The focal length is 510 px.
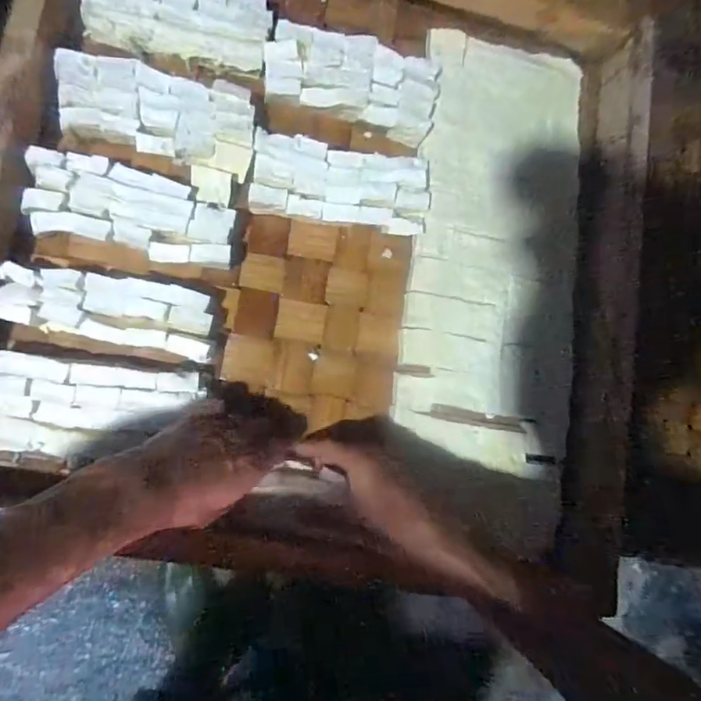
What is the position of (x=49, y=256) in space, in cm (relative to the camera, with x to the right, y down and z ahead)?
(-26.9, -8.3, 42.9)

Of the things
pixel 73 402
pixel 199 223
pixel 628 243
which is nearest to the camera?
pixel 73 402

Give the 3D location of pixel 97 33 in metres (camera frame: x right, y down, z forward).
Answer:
(-0.233, -0.289, 0.441)

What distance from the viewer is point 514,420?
0.530 meters

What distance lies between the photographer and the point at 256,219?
1.568ft

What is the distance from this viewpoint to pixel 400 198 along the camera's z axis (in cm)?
48.6

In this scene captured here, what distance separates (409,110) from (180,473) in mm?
400

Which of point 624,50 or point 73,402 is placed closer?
point 73,402

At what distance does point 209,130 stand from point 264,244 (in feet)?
0.369

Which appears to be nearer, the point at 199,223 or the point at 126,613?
the point at 199,223

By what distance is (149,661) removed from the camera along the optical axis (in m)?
0.988

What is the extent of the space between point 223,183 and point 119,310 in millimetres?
149

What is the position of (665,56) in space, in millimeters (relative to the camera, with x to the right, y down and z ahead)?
(473, -447, 812)

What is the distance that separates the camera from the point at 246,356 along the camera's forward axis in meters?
0.465

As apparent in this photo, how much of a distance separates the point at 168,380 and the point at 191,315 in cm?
5.9

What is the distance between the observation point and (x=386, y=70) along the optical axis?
50.2 centimetres

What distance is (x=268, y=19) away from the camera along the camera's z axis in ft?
1.554

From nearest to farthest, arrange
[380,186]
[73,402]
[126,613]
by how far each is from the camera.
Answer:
[73,402] → [380,186] → [126,613]

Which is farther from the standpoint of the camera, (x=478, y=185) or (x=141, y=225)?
(x=478, y=185)

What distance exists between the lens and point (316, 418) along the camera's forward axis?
47.2 cm

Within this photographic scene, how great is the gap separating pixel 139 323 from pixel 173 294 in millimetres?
37

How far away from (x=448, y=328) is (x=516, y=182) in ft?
0.588

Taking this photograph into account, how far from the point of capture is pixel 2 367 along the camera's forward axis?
0.383m
